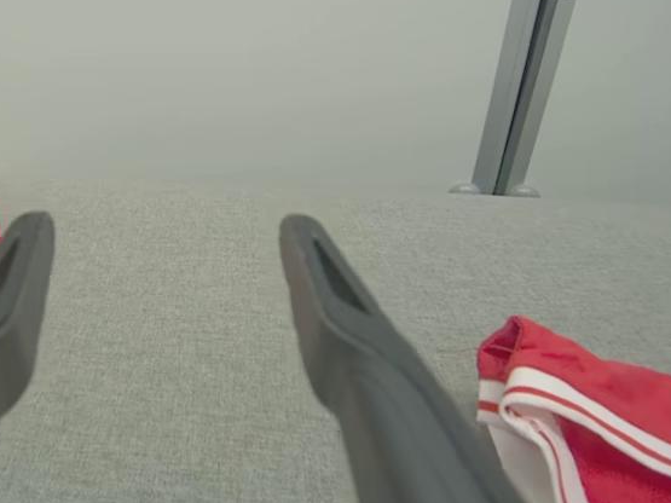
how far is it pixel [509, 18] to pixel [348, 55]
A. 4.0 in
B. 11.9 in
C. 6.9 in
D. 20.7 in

C

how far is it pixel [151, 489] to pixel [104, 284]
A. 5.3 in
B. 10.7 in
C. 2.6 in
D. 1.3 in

A

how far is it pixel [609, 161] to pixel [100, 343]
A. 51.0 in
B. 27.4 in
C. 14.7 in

B

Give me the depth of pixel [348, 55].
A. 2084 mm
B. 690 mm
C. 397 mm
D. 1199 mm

B

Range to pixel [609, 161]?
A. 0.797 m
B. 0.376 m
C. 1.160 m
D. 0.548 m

A

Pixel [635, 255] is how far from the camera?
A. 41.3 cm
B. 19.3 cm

A

